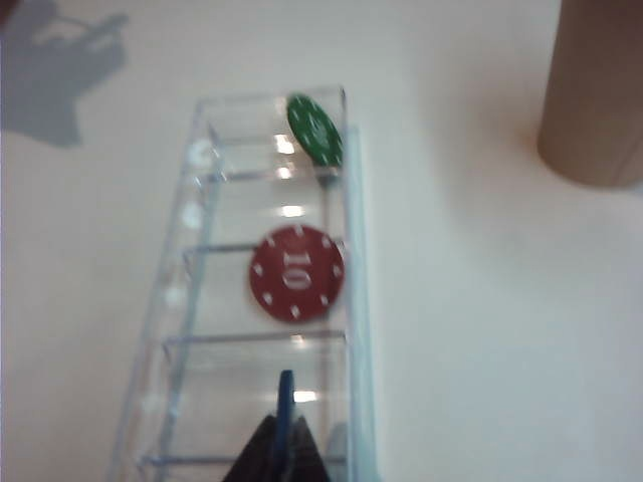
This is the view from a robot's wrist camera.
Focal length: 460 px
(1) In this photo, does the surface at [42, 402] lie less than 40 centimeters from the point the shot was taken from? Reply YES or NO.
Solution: YES.
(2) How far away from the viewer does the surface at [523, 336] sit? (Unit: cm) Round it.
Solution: 17 centimeters.
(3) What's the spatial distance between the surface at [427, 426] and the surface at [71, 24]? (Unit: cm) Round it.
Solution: 38 centimeters.
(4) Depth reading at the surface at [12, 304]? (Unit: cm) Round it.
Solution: 21 centimeters.
